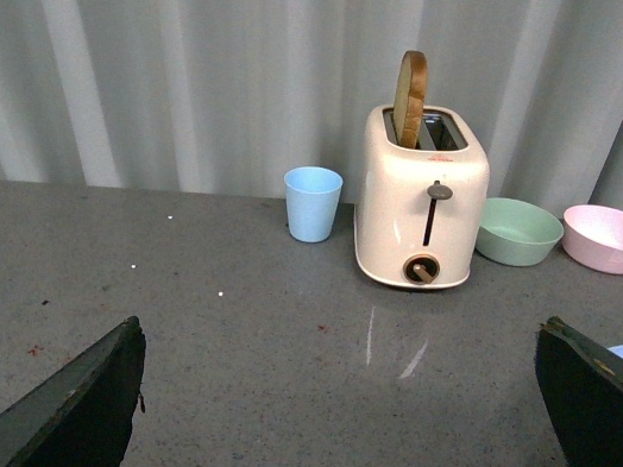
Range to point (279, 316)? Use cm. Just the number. 52.3
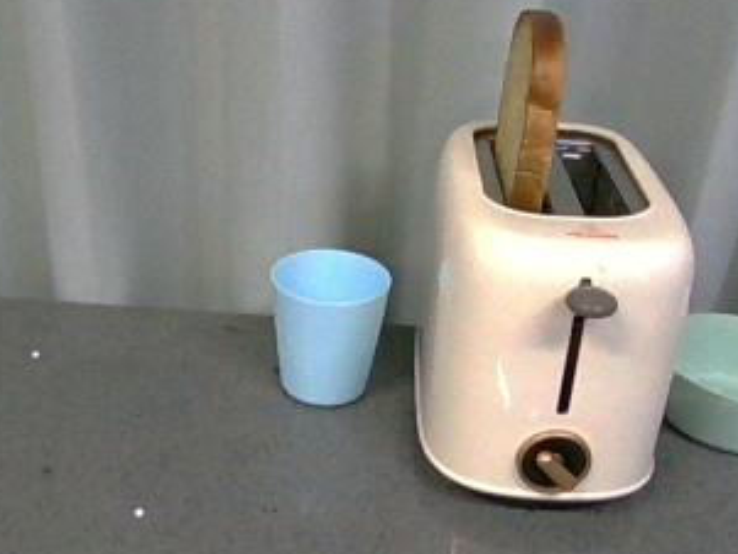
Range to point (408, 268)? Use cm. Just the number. 76.3
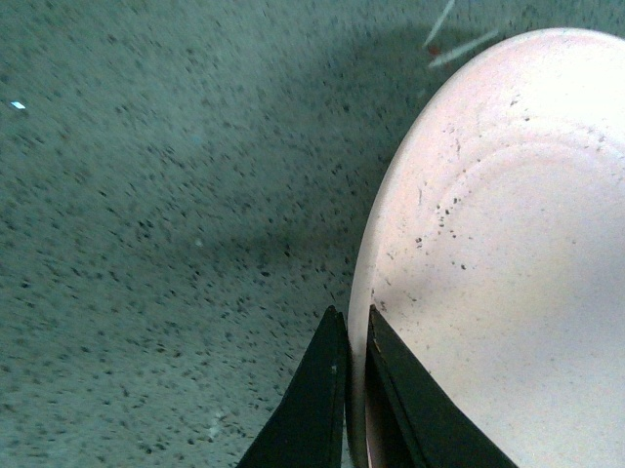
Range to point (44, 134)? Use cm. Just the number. 14.2
